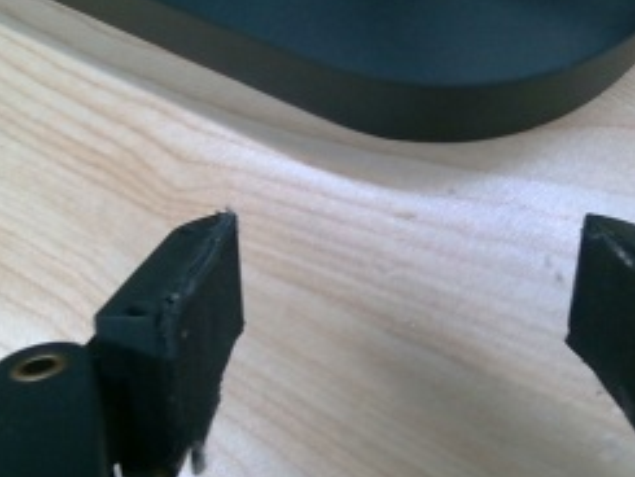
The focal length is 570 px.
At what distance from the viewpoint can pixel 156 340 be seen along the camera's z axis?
70 mm

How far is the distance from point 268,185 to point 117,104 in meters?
0.06

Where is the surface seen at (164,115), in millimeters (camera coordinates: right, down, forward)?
(-45, -37, 171)

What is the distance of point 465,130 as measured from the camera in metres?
0.15

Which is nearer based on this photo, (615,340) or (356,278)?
(615,340)

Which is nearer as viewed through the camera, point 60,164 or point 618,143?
point 618,143

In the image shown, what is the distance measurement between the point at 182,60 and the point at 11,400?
0.437 feet

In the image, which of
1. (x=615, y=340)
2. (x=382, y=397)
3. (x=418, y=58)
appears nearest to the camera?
(x=615, y=340)

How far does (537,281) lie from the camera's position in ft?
0.46

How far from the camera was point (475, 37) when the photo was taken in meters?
0.16

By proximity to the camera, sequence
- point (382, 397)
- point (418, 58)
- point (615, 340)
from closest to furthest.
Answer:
point (615, 340), point (382, 397), point (418, 58)

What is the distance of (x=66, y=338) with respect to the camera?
15.5cm

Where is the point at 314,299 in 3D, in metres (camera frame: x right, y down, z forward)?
(0.000, 0.016, 0.148)

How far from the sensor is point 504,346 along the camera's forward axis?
0.14m

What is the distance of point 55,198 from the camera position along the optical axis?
0.17 metres

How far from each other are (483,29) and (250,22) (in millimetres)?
71

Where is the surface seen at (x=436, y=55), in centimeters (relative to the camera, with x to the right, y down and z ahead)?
(3.5, -5.4, 16.2)

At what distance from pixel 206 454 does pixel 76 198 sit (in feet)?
0.27

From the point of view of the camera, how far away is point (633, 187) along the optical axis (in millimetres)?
145

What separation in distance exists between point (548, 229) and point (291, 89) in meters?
0.08

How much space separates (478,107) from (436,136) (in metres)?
0.02

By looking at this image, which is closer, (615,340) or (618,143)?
(615,340)

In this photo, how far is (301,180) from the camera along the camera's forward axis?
0.521 ft
